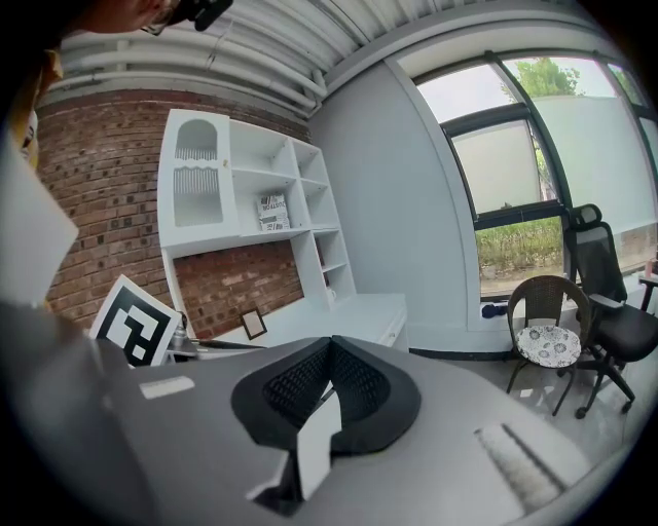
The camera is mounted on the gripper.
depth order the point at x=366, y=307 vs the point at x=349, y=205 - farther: the point at x=349, y=205
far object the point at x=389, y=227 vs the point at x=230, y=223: the point at x=389, y=227
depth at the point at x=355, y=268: 55 in
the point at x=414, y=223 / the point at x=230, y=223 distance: 43 in
